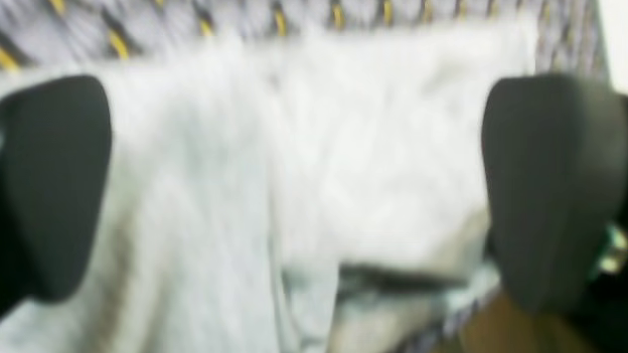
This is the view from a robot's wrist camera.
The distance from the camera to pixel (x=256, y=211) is 0.160 m.
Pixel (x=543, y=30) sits 0.410 m from the camera.
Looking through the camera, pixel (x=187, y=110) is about 0.144 m away.
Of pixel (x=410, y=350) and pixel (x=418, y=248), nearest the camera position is pixel (x=418, y=248).
